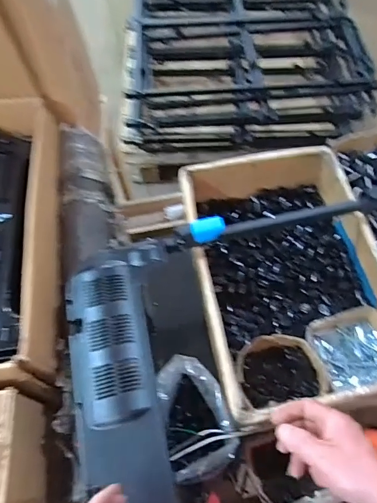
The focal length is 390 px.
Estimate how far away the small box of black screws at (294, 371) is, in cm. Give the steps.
Edges: (235, 375), (328, 375)
True size ~ 18.0 cm
Apparent size = 328 - 235 = 93 px
Depth = focal length * true size / apparent size = 390 * 18.0 / 93 = 75.5 cm
